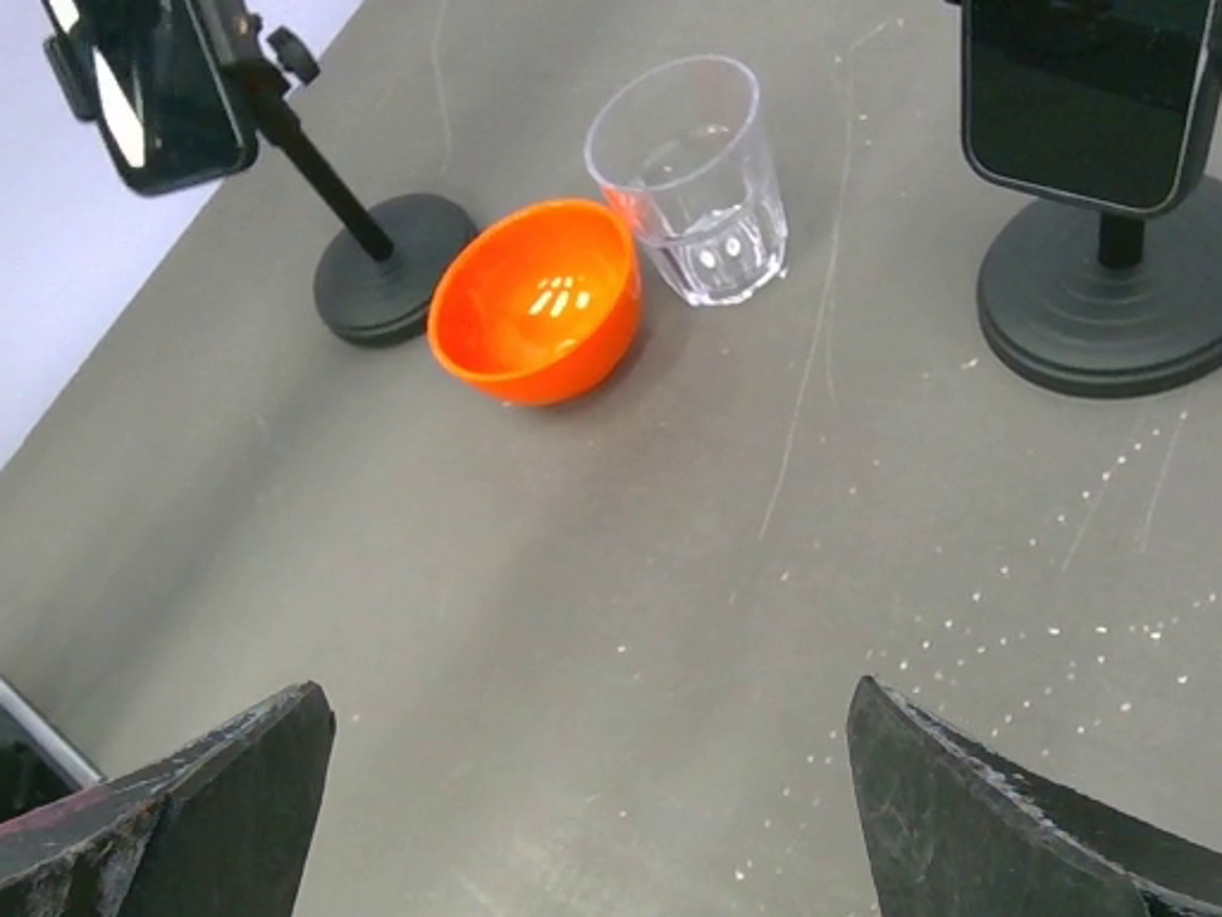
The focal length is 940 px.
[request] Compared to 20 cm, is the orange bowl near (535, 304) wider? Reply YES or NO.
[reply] NO
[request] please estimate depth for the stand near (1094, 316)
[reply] 37.8 cm
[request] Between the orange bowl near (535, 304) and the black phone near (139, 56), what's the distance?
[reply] 20.7 cm
